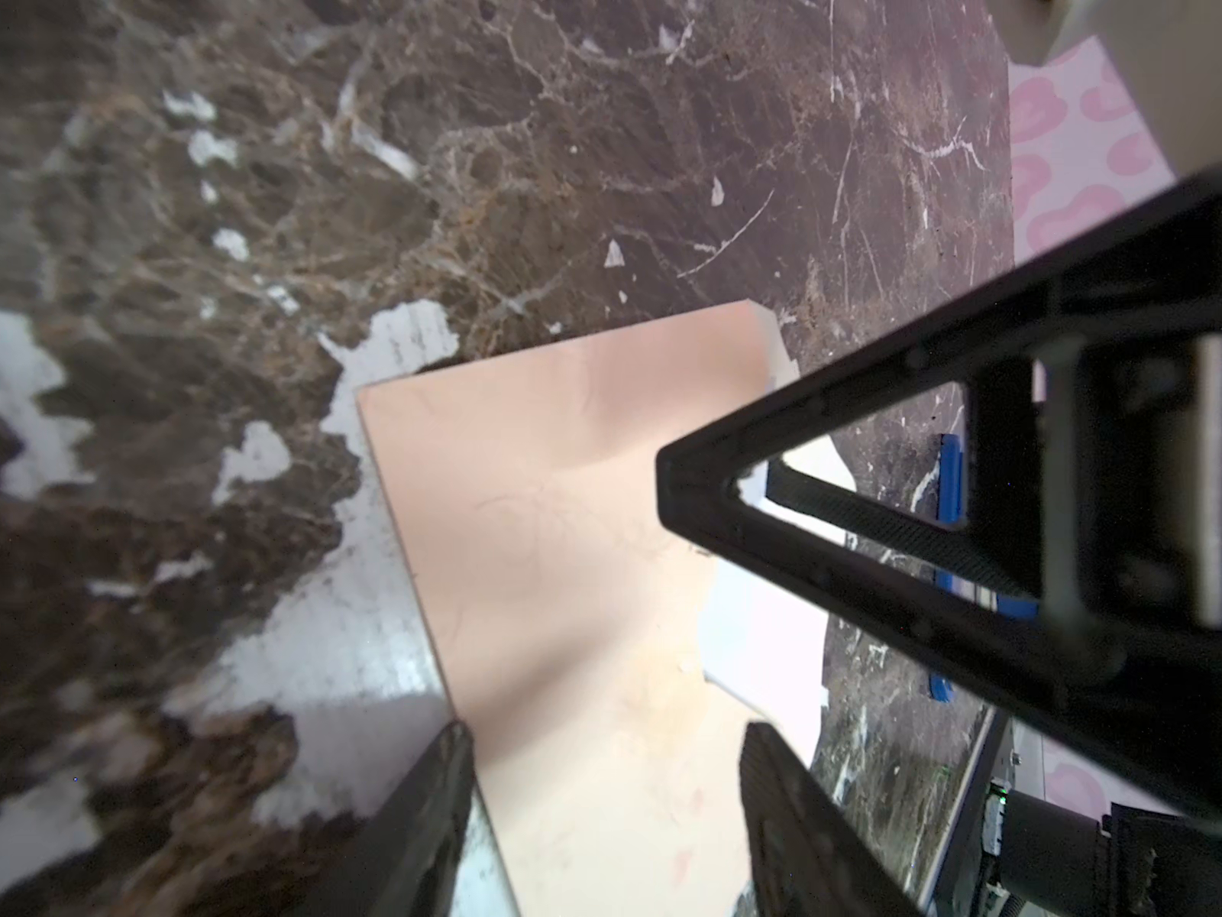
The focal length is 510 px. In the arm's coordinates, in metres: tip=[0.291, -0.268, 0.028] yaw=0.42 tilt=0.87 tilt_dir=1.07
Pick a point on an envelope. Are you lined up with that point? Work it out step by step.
Envelope: pixel (565, 516)
Where the gripper would land if lowered vertically: (534, 716)
Gap right in the picture ≈ 0.009 m
Gap up in the picture ≈ 0.039 m
Picture right, in the arm's axes = (cos(yaw), sin(yaw)) = (cos(0.42), sin(0.42)) = (0.913, 0.408)
Picture up, in the arm's axes = (-sin(yaw), cos(yaw)) = (-0.408, 0.913)
Move = gap right × picture right + gap up × picture up = 0.009 × (0.913, 0.408) + 0.039 × (-0.408, 0.913) = (-0.008, 0.039) m
Goal = tip + move = (0.291, -0.268) + (-0.008, 0.039) = (0.283, -0.229) m
Distance to move = √((-0.008)² + 0.039²) = 0.040 m
Lined up (within 0.02 m)? 0.040 ≥ 0.02, so no
